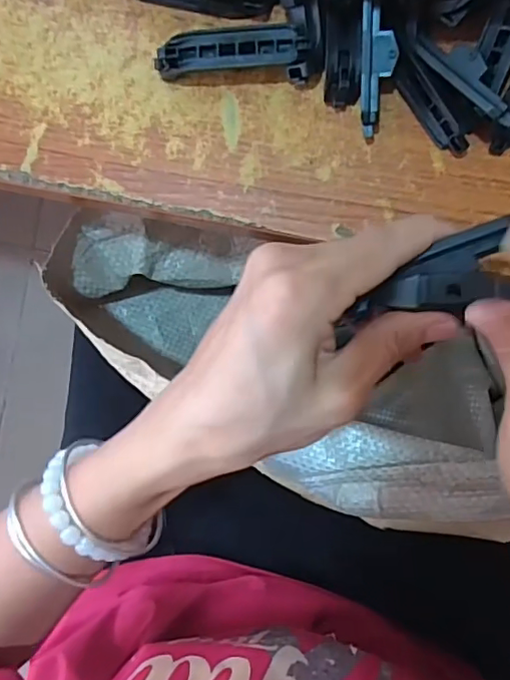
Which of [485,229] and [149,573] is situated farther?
[149,573]

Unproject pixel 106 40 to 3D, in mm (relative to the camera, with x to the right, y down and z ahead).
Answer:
(-76, -154, 289)

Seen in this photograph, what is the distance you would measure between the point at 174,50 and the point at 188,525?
0.309 meters

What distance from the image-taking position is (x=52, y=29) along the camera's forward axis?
0.289 metres

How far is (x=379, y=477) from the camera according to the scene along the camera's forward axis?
0.331 meters

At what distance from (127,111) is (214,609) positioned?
283 mm

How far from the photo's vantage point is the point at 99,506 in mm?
225

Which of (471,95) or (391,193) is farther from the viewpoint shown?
(391,193)

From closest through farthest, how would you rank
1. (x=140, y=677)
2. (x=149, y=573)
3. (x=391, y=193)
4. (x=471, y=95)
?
1. (x=140, y=677)
2. (x=471, y=95)
3. (x=391, y=193)
4. (x=149, y=573)

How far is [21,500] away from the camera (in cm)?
25.3

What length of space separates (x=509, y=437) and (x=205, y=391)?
0.381ft

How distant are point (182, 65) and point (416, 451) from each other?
265 mm

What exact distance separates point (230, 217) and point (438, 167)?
10.8cm

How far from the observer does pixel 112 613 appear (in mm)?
352

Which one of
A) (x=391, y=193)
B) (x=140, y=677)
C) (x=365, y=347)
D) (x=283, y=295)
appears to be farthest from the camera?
(x=391, y=193)

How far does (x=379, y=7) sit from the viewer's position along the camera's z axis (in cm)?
25.6

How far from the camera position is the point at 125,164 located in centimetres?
28.8

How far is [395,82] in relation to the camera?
0.277 meters

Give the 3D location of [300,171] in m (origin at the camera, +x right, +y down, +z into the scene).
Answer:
(0.023, -0.086, 0.284)

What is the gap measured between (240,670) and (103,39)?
0.306 m

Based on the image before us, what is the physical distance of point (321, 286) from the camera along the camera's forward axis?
0.599 feet

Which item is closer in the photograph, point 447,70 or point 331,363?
point 331,363

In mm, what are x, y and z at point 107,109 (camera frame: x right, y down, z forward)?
(-76, -118, 289)
